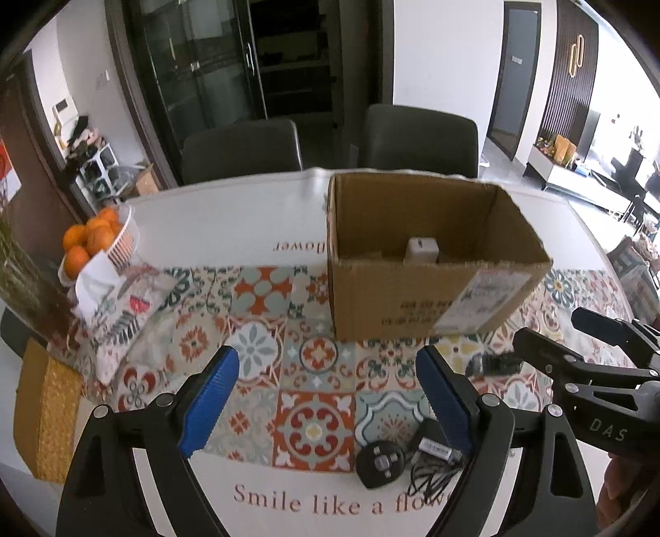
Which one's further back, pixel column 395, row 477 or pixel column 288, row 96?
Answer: Pixel column 288, row 96.
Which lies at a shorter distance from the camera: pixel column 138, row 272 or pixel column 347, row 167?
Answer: Pixel column 138, row 272.
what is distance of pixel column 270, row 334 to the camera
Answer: 34 centimetres.
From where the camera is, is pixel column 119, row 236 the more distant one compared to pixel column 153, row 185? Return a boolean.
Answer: False
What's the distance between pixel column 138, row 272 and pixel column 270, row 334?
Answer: 26 centimetres.
